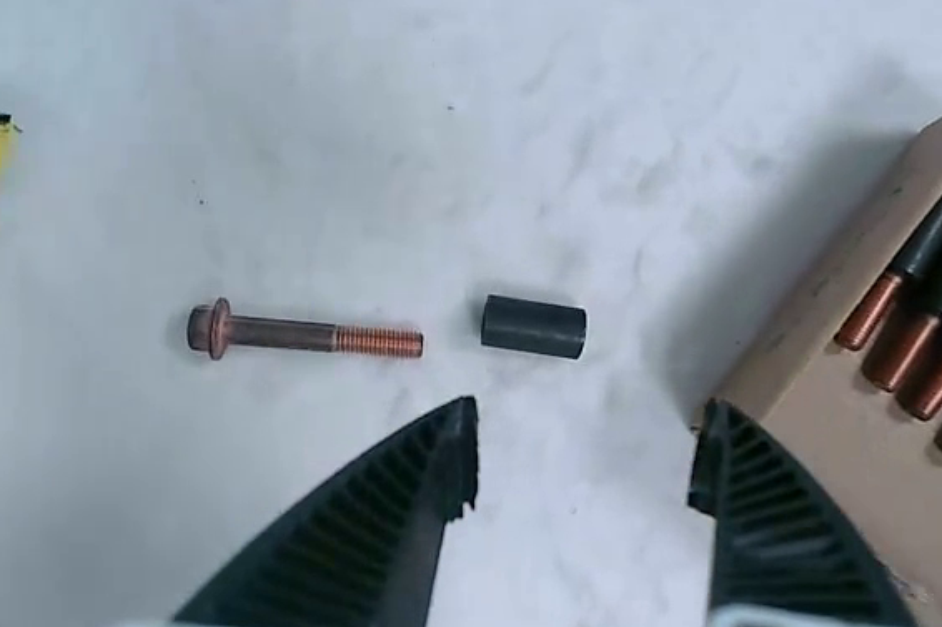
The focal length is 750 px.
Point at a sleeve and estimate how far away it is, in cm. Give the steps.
Pixel: (535, 325)
Edges: (481, 319), (585, 335)
Apparent size = √((585 − 481)² + (335 − 319)²) = 105 px
True size ≈ 3.5 cm
Depth = focal length × true size ÷ apparent size = 750 × 3.5 ÷ 105 = 25.0 cm
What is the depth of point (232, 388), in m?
0.252
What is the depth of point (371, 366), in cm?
25.7
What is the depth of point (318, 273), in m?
0.260
